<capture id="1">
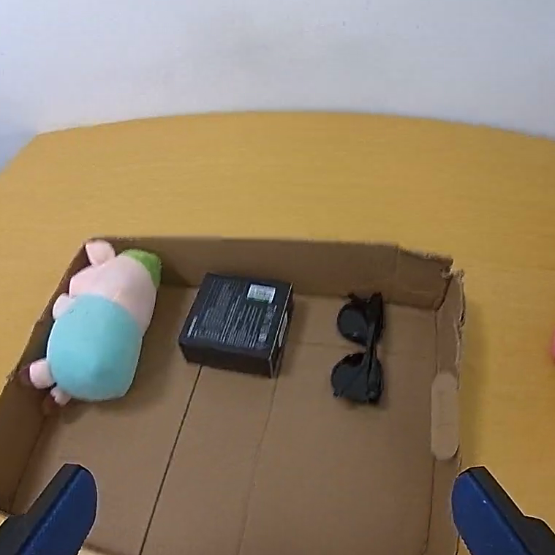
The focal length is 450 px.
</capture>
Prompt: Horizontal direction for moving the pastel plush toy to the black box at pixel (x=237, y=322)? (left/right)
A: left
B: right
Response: B

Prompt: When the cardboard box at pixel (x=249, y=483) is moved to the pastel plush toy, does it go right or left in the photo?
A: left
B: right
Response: A

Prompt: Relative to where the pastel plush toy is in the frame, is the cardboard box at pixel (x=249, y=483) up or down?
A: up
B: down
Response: B

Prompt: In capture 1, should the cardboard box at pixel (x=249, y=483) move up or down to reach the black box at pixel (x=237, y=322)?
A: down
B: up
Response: B

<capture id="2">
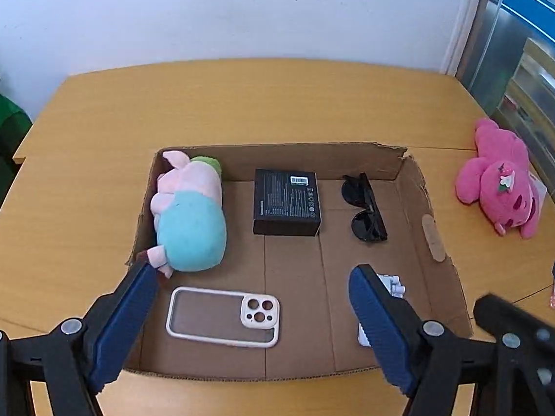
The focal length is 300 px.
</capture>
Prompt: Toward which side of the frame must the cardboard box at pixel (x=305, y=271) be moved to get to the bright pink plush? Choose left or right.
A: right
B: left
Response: A

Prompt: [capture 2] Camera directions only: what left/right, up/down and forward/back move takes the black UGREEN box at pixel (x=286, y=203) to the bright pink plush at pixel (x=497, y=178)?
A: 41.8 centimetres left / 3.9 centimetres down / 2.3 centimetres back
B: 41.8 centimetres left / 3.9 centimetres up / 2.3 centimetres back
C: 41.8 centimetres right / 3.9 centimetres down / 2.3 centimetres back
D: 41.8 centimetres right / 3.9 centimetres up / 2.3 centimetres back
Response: D

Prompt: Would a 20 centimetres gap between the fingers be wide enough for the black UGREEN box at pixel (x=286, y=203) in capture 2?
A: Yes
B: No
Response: A

